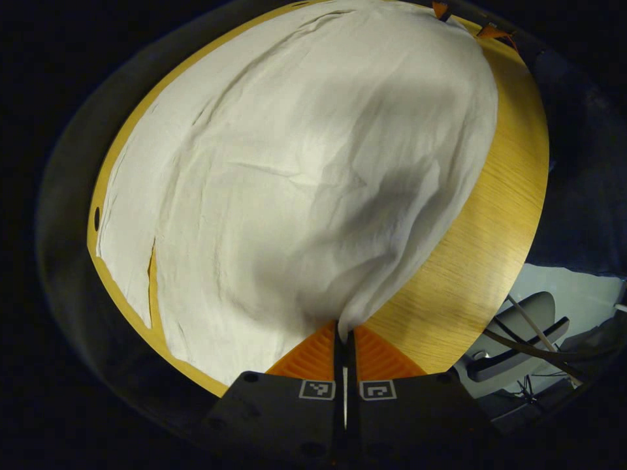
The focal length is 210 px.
(1) What is the distance between the camera and the spot at pixel column 260, row 251? Report lengths in mm.
Solution: Roughly 153 millimetres
(2) please estimate depth for the spot at pixel column 384, row 170
Report lengths in mm.
Solution: Roughly 124 millimetres
(3) the spot at pixel column 241, row 172 or the spot at pixel column 398, row 205 nearer to camera
Solution: The spot at pixel column 398, row 205
(4) Depth of the trousers at column 296, row 195 from the viewer? Report lengths in mm.
Solution: Roughly 142 millimetres
(5) How far is it from the spot at pixel column 241, row 172 over to the trousers at column 296, row 195? Report lengths in mm.
Solution: Roughly 54 millimetres
(6) How far is the spot at pixel column 276, row 331 from the spot at pixel column 384, row 170? Report lengths in mm.
Solution: Roughly 163 millimetres
